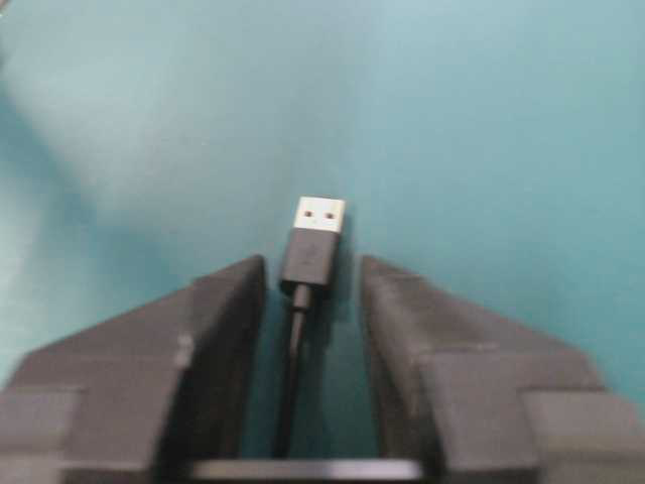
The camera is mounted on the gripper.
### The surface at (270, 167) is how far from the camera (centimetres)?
16.7 centimetres

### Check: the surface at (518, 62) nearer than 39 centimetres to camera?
yes

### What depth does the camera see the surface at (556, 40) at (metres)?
0.186 metres

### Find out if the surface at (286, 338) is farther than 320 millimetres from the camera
no

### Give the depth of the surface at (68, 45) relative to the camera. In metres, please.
0.194 metres

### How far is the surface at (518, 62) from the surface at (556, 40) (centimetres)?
1.5 centimetres

